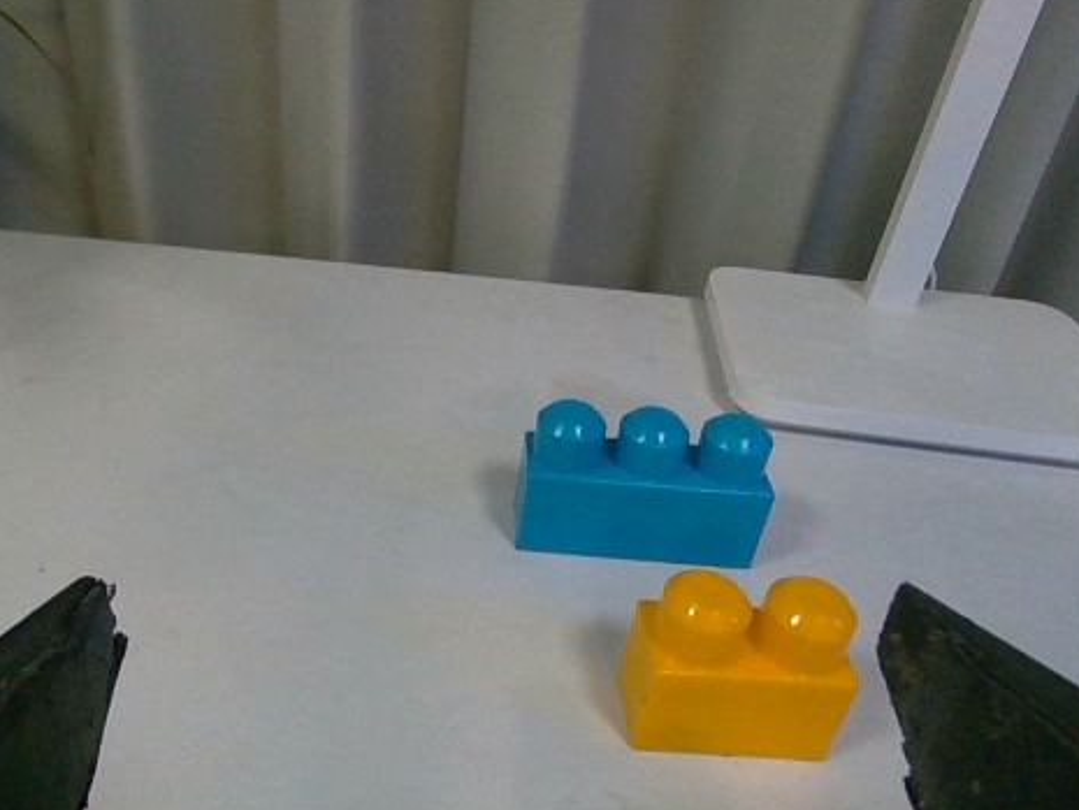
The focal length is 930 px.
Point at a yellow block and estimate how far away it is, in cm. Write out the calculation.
Position in the image: (743, 671)
Opposite edges: (623, 657), (857, 671)
Apparent size = sqrt((857 - 623)^2 + (671 - 657)^2) = 234 px
True size ≈ 7.2 cm
Distance from the camera = focal length * true size / apparent size = 930 * 7.2 / 234 = 28.6 cm
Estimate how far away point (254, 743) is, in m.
0.303
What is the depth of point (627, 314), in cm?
58.8
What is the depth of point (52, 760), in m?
0.085
